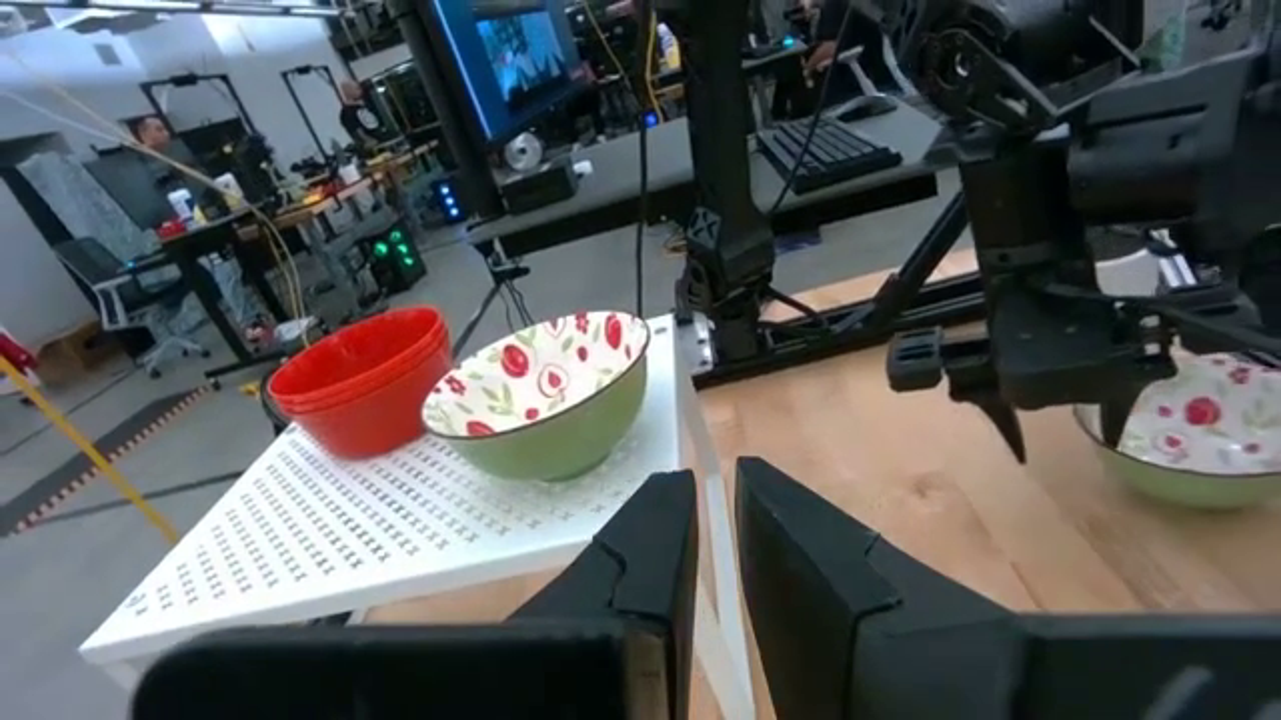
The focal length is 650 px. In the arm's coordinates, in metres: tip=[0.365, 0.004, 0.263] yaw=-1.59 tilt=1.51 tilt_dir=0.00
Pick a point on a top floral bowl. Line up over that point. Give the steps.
Top floral bowl: at (513, 407)
Spot straight below the gripper: below the image
Gap right in the image ≈ -0.116 m
Gap up in the image ≈ 0.244 m
Image right, in the arm's axes = (cos(yaw), sin(yaw)) = (cos(-1.59), sin(-1.59)) = (-0.019, -1.000)
Image up, in the arm's axes = (-sin(yaw), cos(yaw)) = (1.000, -0.019)
Move = gap right × image right + gap up × image up = -0.116 × (-0.019, -1.000) + 0.244 × (1.000, -0.019) = (0.246, 0.111) m
Target = tip + move = (0.365, 0.004) + (0.246, 0.111) = (0.611, 0.115) m
Length of the move = √(0.246² + 0.111²) = 0.270 m
Lined up before the move (within 0.02 m)? 0.270 ≥ 0.02, so no
